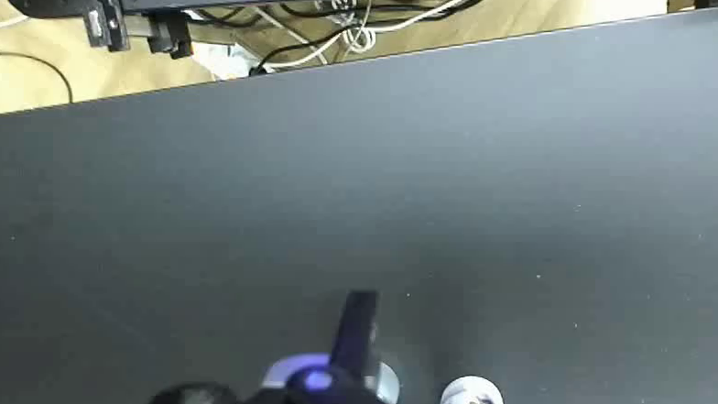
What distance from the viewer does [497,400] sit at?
2.022ft

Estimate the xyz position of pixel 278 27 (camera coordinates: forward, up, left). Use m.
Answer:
(1.522, 0.379, 0.169)

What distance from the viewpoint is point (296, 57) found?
1517 mm

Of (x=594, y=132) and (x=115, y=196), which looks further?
(x=115, y=196)

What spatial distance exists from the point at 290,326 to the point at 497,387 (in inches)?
8.21

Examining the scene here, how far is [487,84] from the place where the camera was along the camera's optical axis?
1.854 feet

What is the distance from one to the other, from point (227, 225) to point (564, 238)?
308 mm

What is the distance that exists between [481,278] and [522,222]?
6.5 cm

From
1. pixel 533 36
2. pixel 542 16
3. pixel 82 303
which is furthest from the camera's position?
pixel 542 16

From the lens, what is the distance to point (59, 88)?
174.0 cm

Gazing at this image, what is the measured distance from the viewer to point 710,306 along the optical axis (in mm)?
576

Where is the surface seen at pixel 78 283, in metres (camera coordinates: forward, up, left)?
(0.679, -0.080, 0.267)

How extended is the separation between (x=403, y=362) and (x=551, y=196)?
0.701ft

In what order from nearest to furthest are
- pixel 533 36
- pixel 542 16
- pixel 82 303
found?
pixel 533 36
pixel 82 303
pixel 542 16

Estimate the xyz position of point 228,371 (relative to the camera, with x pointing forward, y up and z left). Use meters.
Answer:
(0.675, -0.168, 0.128)

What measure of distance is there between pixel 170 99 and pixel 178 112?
1.2 cm

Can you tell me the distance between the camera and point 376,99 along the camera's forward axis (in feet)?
1.92

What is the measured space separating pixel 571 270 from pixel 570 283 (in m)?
0.01

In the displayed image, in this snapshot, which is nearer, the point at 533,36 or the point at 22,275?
the point at 533,36

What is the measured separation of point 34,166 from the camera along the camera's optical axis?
658mm

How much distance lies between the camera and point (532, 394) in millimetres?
627

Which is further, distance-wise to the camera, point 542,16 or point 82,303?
point 542,16

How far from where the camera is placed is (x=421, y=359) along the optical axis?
0.64m
